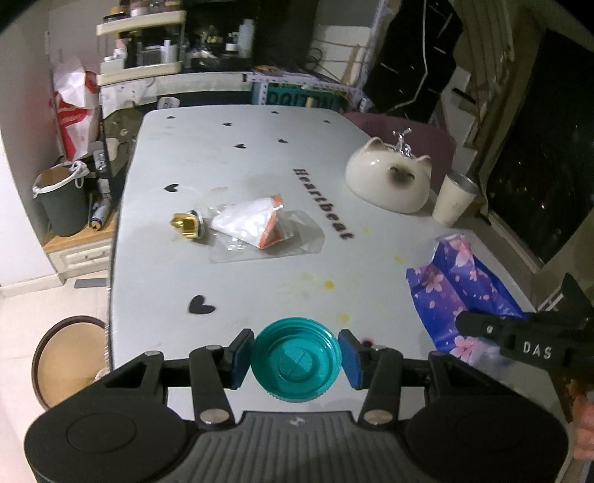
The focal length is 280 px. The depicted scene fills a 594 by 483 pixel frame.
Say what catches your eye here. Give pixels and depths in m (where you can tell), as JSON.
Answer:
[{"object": "white cat-shaped bowl", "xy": [390, 182], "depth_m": 0.455}, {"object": "white table", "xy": [238, 297], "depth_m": 0.307}, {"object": "teal bottle cap", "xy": [296, 359], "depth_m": 0.141}, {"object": "round brown bin", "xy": [71, 360], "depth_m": 0.475}, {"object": "white liner", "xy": [57, 185]}, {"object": "cream cup", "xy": [453, 201], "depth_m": 0.462}]

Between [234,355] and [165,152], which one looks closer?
[234,355]

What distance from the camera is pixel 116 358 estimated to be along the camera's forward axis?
0.226 metres

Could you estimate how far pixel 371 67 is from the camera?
83.8cm

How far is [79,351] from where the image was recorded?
0.497 metres

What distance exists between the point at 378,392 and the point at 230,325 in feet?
0.763

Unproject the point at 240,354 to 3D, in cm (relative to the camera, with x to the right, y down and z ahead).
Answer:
(-2.4, 3.5, 11.3)

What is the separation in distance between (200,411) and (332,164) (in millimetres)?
597

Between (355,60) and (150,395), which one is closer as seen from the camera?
(150,395)

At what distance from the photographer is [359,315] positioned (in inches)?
12.68

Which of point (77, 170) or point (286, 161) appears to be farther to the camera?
point (77, 170)

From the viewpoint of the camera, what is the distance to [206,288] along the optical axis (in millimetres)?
307

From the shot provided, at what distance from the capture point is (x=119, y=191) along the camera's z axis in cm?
94.4

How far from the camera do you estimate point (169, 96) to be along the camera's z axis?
764mm

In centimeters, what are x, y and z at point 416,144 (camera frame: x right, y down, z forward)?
(52.6, -56.0, 105.2)

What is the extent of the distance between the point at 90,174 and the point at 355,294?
1.189 metres

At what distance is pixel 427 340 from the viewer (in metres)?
0.315

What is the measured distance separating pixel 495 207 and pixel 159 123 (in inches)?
104.97
